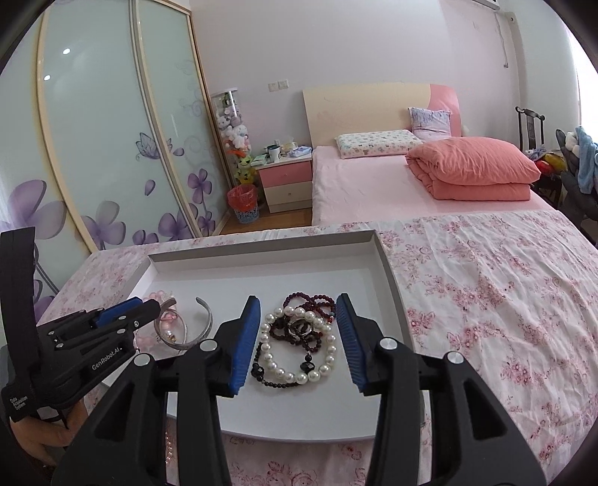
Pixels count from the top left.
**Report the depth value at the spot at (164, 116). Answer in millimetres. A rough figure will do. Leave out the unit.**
1210

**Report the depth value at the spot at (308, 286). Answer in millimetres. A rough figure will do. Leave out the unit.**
243

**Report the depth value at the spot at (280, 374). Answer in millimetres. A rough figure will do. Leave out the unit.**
158

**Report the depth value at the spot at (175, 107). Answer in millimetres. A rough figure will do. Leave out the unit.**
1319

